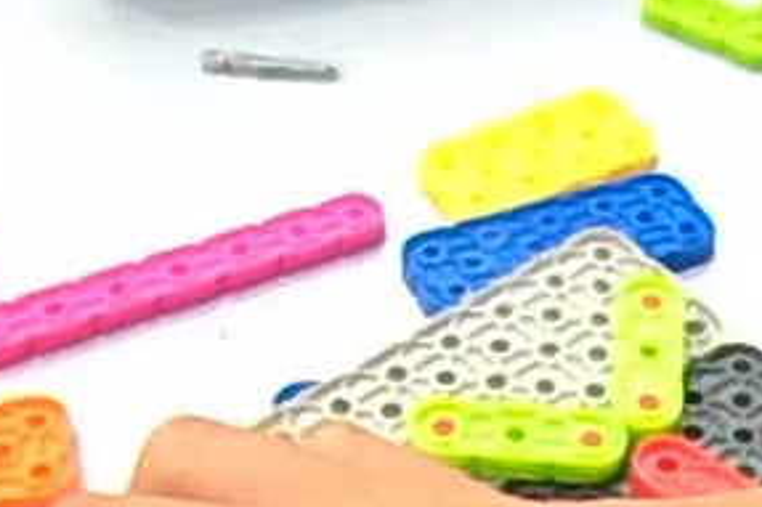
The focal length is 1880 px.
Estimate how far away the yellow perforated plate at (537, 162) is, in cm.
39.6
